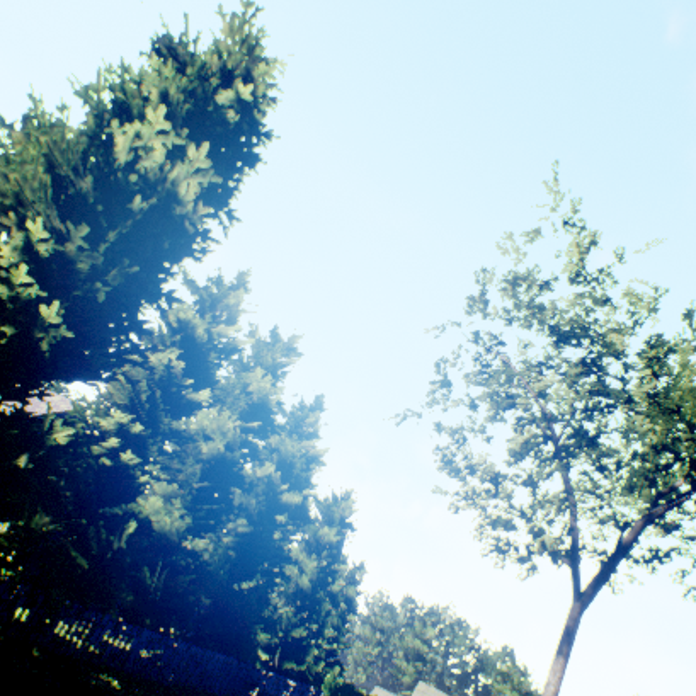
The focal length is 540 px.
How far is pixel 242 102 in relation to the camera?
13.2m

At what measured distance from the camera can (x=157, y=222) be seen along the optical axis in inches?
406

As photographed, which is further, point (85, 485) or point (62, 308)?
point (85, 485)

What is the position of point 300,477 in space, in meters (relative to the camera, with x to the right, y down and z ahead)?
(-2.09, 5.65, 23.42)

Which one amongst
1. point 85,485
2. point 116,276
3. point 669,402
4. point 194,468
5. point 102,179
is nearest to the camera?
point 116,276

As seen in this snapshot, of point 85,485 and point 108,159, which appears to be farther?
point 85,485

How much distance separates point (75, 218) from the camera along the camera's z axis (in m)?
9.69

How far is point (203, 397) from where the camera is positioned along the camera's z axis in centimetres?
1453

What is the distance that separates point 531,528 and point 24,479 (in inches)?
754

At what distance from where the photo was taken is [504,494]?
21.4 metres

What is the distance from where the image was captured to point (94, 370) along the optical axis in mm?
10068

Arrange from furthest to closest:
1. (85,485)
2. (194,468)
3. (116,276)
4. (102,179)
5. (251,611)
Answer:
(251,611)
(194,468)
(85,485)
(102,179)
(116,276)

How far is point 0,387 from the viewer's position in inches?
367

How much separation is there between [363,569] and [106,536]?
42455 millimetres

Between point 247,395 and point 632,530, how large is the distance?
16.2 m

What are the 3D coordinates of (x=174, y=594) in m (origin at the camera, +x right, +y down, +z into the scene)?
(-5.38, 7.64, 16.44)

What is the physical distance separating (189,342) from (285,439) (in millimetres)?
10002

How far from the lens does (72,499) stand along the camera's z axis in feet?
42.5

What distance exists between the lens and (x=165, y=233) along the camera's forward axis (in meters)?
10.4

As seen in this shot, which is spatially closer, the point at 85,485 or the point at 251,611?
the point at 85,485

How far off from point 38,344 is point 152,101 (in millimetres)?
5489

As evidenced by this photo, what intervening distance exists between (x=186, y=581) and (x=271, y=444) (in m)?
8.38

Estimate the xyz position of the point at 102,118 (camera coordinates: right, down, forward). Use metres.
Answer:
(-4.68, -4.36, 10.56)
